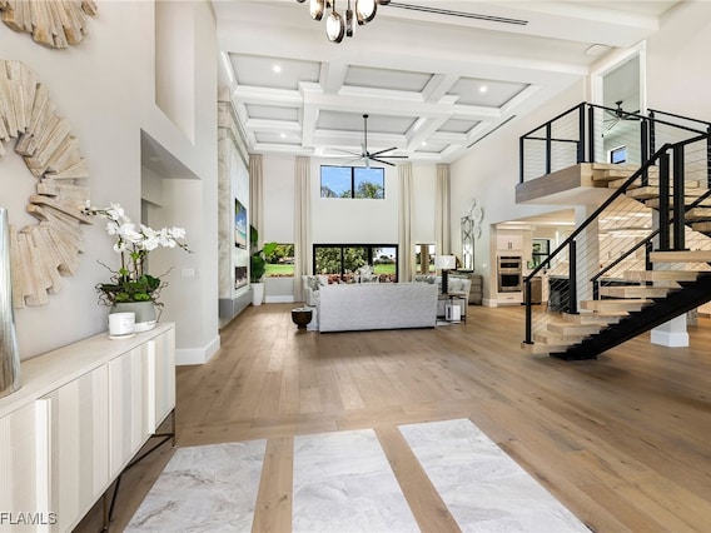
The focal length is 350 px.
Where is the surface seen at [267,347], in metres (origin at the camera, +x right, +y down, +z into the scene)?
(-1.33, 1.23, 5.42)

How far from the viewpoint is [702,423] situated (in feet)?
8.73

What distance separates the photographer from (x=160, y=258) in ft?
14.7

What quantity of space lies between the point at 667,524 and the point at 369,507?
4.76ft

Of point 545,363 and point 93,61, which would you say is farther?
point 545,363

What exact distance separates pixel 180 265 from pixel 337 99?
16.1ft

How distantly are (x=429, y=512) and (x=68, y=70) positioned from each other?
3.07 meters

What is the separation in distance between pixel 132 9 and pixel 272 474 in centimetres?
338

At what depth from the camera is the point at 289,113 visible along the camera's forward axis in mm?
8578

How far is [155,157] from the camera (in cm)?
356

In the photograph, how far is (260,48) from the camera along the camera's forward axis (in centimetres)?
571

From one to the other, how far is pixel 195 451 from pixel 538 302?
33.2ft

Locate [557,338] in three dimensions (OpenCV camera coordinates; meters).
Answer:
(2.52, 0.90, 4.28)

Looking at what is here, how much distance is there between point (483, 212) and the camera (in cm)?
1002

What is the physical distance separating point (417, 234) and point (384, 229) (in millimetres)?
1160

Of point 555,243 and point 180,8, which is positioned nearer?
point 180,8

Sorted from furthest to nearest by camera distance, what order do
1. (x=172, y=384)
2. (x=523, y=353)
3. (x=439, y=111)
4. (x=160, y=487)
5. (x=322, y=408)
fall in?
1. (x=439, y=111)
2. (x=523, y=353)
3. (x=322, y=408)
4. (x=172, y=384)
5. (x=160, y=487)

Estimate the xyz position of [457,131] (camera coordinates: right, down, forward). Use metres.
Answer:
(2.87, -3.76, 9.73)

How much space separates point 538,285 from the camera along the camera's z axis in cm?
1016

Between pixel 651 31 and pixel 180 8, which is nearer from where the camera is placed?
pixel 180 8

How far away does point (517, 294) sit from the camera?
9834 millimetres

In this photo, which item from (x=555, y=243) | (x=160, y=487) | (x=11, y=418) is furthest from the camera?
(x=555, y=243)

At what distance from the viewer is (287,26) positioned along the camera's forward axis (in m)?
5.49
